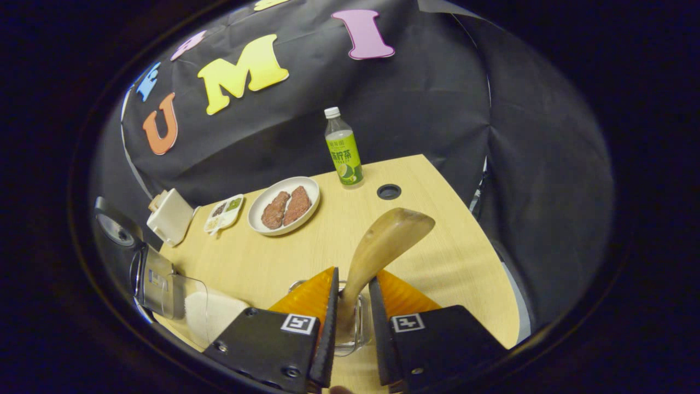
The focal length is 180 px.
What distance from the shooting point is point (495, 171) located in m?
0.56

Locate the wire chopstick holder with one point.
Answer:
[358,334]

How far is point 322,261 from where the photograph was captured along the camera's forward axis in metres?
0.29

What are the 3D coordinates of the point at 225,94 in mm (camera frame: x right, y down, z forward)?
(-457, -436, 397)

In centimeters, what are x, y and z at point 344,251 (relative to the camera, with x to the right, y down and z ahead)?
(-1.0, 10.2, 29.6)

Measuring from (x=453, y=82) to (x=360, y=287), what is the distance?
0.73m

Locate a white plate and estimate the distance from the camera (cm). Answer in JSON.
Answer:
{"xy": [284, 205], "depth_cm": 43.4}

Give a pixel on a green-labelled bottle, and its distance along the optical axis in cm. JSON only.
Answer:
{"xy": [342, 150], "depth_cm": 35.8}

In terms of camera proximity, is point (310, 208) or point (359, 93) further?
point (359, 93)

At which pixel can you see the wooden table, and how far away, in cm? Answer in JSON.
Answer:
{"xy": [437, 257], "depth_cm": 23.7}

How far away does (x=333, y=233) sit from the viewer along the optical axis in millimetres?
334

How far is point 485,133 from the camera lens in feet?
1.71

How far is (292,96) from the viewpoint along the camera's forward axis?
45.5cm

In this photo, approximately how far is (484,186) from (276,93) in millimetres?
999

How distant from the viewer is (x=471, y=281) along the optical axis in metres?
0.18

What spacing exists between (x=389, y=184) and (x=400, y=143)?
0.29 meters

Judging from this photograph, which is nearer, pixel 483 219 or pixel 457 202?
pixel 457 202

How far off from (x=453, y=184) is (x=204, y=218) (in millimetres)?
1083

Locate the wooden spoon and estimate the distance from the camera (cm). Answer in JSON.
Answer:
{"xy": [377, 251], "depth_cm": 9.6}

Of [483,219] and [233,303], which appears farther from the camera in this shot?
[483,219]

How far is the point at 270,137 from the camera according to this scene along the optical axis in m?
0.54

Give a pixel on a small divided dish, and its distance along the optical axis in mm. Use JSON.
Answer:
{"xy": [223, 213], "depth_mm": 465}

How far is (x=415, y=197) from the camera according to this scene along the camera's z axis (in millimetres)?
355
